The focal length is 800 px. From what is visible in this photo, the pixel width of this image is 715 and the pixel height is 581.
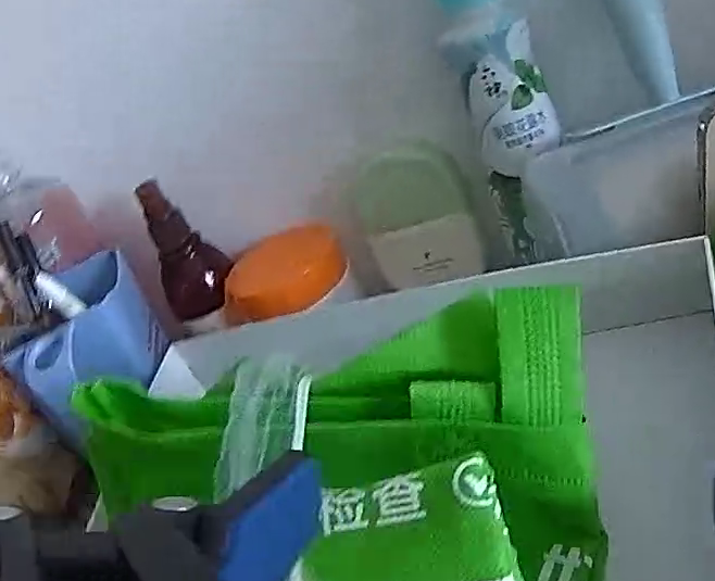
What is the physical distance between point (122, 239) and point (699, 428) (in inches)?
13.21

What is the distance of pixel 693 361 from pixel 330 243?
206mm

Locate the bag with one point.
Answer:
(426, 456)

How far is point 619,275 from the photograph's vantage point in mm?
281

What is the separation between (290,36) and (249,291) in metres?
0.126

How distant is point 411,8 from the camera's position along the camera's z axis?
0.359 meters

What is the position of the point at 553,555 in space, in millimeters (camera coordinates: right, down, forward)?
(54, 77, 220)

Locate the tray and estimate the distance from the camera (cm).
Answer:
(654, 390), 26.5 cm

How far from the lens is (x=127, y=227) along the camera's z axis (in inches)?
17.87

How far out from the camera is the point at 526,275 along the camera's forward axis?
30.0 cm

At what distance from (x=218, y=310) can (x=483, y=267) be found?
139mm

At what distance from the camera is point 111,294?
38.9 centimetres

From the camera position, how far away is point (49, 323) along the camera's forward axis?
0.372 meters

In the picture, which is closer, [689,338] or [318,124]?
[689,338]

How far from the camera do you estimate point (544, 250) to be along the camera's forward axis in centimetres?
34.0

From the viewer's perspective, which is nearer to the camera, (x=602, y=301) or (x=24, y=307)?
(x=602, y=301)

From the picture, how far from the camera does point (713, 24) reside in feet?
1.067

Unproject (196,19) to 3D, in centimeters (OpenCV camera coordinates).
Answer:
(-8.4, -13.3, 38.6)

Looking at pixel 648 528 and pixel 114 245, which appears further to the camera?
pixel 114 245
